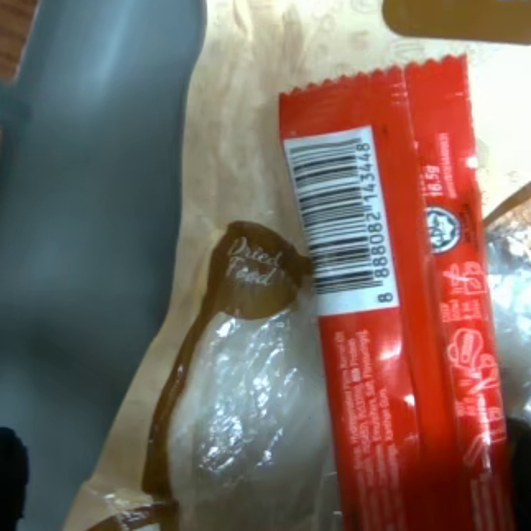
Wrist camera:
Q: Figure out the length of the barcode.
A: 2.9cm
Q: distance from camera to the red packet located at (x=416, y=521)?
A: 8.3cm
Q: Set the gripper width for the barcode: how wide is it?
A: 1.3cm
